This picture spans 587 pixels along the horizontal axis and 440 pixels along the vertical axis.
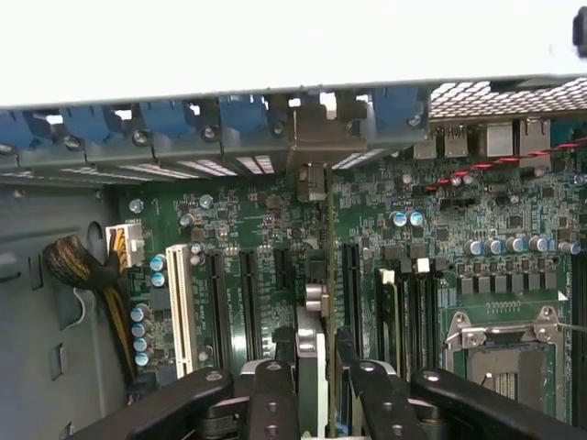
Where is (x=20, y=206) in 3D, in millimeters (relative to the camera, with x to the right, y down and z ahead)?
(-110, -7, 144)

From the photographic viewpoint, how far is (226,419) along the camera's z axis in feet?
0.327

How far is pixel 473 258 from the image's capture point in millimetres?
221

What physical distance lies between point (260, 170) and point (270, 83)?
4.68 inches

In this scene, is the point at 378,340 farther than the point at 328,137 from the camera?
Yes

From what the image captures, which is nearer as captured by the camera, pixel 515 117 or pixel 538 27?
pixel 538 27

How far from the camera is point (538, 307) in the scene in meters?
0.224

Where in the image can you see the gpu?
(312, 339)

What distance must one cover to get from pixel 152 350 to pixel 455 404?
0.180 m

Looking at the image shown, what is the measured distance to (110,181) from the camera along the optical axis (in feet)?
0.571

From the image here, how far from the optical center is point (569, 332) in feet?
0.743

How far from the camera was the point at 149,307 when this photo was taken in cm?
21.8

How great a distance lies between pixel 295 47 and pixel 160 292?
183 mm

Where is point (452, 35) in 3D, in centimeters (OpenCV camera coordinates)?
(2.9, -3.5, 6.6)

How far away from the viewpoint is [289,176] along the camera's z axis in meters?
0.215

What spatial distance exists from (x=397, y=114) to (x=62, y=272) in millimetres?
143

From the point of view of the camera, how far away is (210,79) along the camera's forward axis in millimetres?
66

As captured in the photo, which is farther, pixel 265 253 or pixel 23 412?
pixel 265 253
